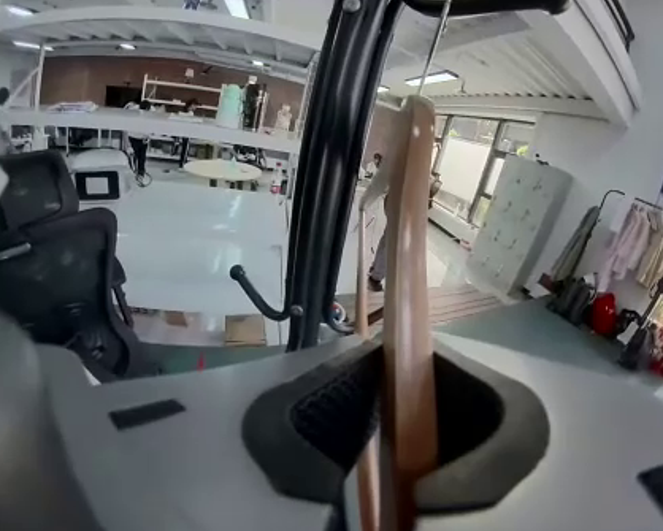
I'm wondering how far pixel column 327, row 229 is from pixel column 259, row 140. I need it in centimeters. Round it. Leave out the unit. -> 91
Give a pixel on a rack, and its distance along the optical axis in centimeters. If something is missing from the image, reply "None". -> column 351, row 102, 15 cm
